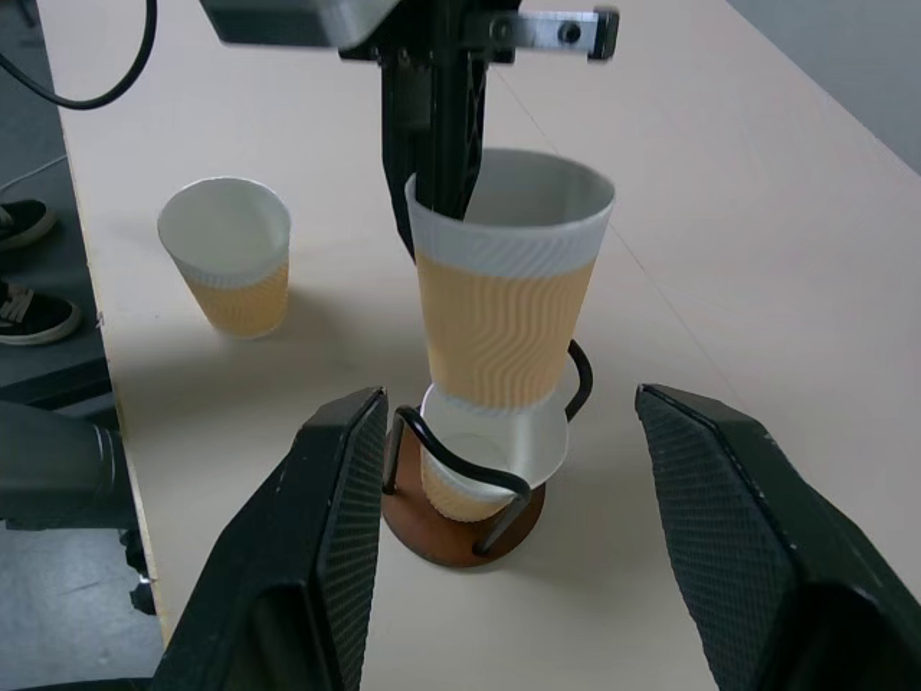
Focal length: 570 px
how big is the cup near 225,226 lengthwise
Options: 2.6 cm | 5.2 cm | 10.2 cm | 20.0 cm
10.2 cm
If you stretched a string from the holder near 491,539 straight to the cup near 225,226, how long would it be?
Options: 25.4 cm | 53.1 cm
25.4 cm
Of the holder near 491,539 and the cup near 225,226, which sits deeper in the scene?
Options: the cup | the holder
the cup
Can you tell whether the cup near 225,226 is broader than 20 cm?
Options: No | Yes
No
